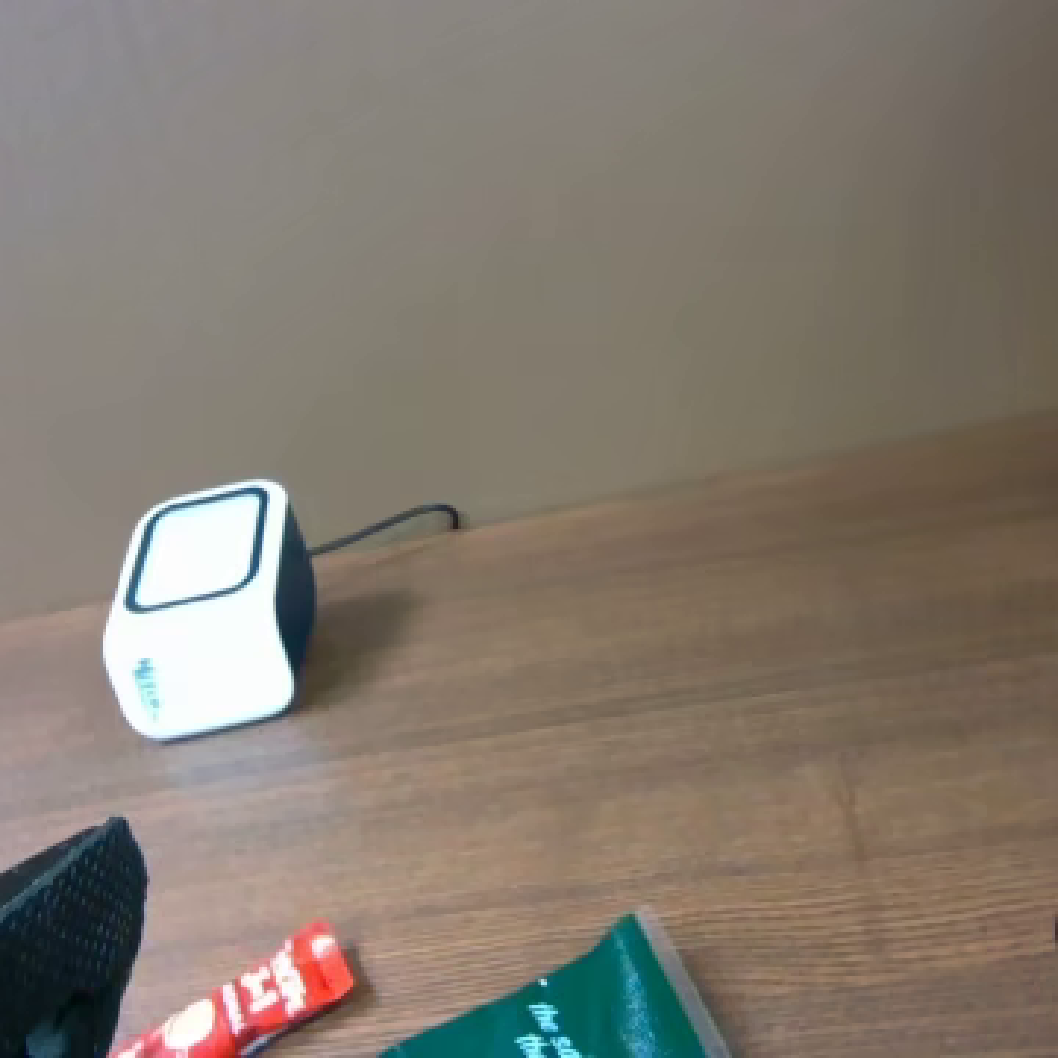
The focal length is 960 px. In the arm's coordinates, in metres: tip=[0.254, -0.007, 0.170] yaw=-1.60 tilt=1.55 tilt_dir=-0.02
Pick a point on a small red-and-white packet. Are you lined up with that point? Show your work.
Small red-and-white packet: pixel (295, 985)
Going straight down, the gripper lands: below the image
Offset right in the image ≈ -0.140 m
Offset up in the image ≈ 0.143 m
Image right, in the arm's axes = (cos(yaw), sin(yaw)) = (cos(-1.60), sin(-1.60)) = (-0.029, -1.000)
Image up, in the arm's axes = (-sin(yaw), cos(yaw)) = (1.000, -0.029)
Move = offset right · image right + offset up · image up = -0.140 · (-0.029, -1.000) + 0.143 · (1.000, -0.029) = (0.147, 0.136) m
Goal = tip + move = (0.254, -0.007) + (0.147, 0.136) = (0.401, 0.129) m
Distance to move = √(0.147² + 0.136²) = 0.200 m
Lined up (within 0.02 m)? 0.200 ≥ 0.02, so no
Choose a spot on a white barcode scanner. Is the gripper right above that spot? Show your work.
White barcode scanner: pixel (216, 592)
Going straight down, the gripper lands: below the image
Offset right in the image ≈ -0.223 m
Offset up in the image ≈ 0.339 m
Image right, in the arm's axes = (cos(yaw), sin(yaw)) = (cos(-1.60), sin(-1.60)) = (-0.029, -1.000)
Image up, in the arm's axes = (-sin(yaw), cos(yaw)) = (1.000, -0.029)
Move = offset right · image right + offset up · image up = -0.223 · (-0.029, -1.000) + 0.339 · (1.000, -0.029) = (0.345, 0.213) m
Goal = tip + move = (0.254, -0.007) + (0.345, 0.213) = (0.599, 0.206) m
Distance to move = √(0.345² + 0.213²) = 0.405 m
Lined up (within 0.02 m)? 0.405 ≥ 0.02, so no
